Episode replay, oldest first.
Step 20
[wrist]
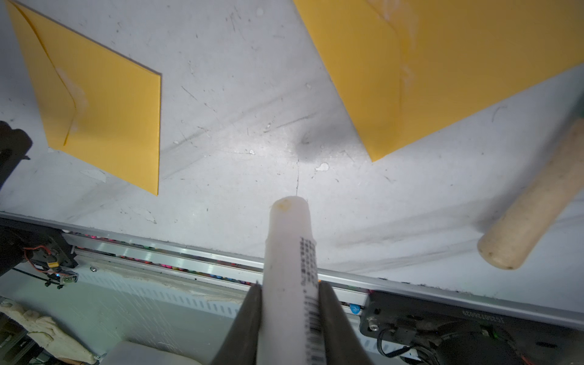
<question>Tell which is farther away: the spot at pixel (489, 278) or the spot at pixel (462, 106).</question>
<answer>spot at pixel (489, 278)</answer>
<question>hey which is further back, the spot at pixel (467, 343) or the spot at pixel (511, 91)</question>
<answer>spot at pixel (467, 343)</answer>
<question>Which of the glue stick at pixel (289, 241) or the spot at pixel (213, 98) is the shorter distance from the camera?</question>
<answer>glue stick at pixel (289, 241)</answer>
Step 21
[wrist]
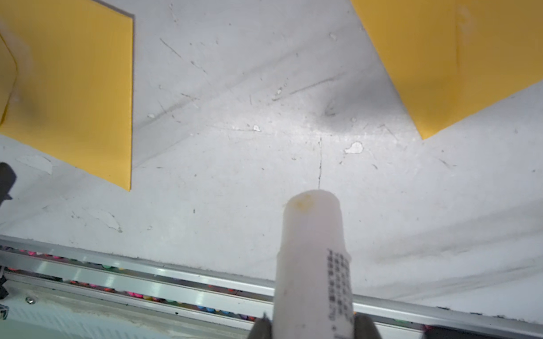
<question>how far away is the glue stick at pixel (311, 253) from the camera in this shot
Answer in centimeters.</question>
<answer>9.0</answer>
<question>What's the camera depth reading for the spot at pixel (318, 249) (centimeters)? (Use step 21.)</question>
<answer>9.0</answer>
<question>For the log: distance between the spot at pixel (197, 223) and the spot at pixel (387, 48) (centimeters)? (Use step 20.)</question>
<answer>20.8</answer>
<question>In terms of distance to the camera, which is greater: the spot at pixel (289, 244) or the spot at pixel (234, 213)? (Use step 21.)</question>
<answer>spot at pixel (234, 213)</answer>
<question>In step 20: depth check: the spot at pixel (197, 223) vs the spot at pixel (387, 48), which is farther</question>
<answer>spot at pixel (197, 223)</answer>
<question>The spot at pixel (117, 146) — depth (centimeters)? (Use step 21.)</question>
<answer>20.4</answer>
